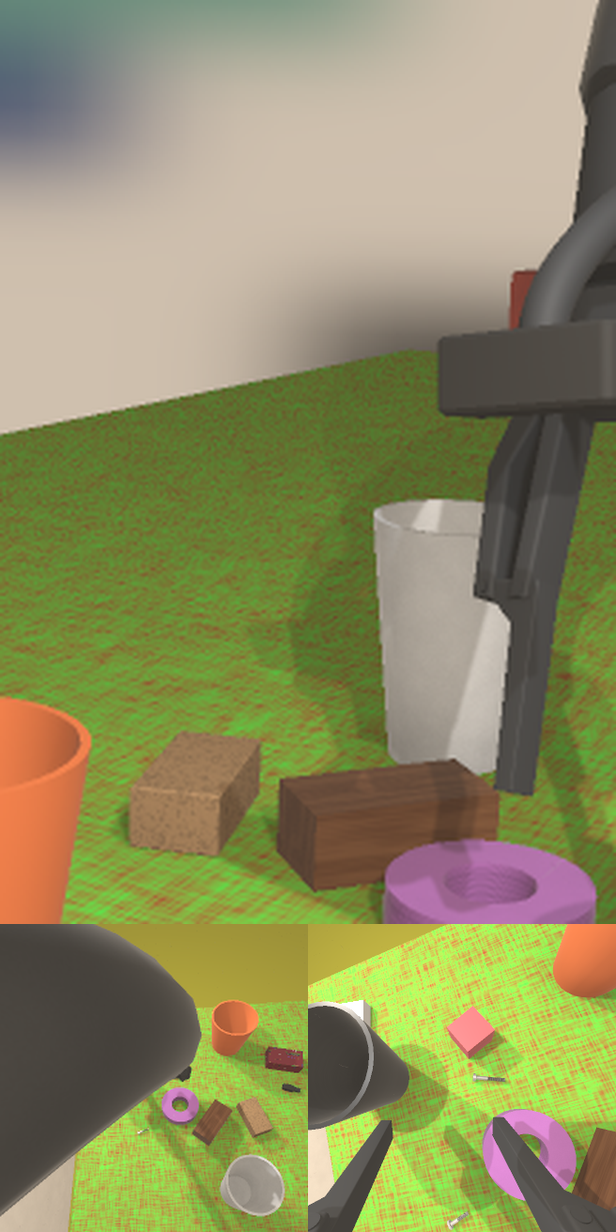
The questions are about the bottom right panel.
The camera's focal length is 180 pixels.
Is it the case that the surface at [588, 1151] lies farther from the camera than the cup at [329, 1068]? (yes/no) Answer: Yes
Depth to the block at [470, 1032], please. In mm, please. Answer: Estimated at 161 mm.
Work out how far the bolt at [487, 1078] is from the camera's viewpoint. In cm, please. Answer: 18.1 cm or so.
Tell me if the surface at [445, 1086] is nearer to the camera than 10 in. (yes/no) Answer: Yes
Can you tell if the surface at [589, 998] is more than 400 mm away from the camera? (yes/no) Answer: No
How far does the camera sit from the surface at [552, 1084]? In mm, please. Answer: Its depth is about 182 mm.
